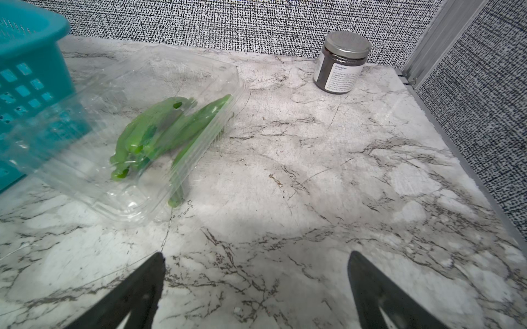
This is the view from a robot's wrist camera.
If the gripper were to line up with the teal basket located at (37,67), would it shift left or right?
Left.

Fingertips to the container located at (346,48): how far (cm)?
Around 27.9 centimetres.

Point the gripper at the teal basket located at (37,67): going by the camera picture, up or down?
Up.

What is the remaining forward travel for the fingers to reach the teal basket located at (37,67) (cm)?
Around 11.0 centimetres.

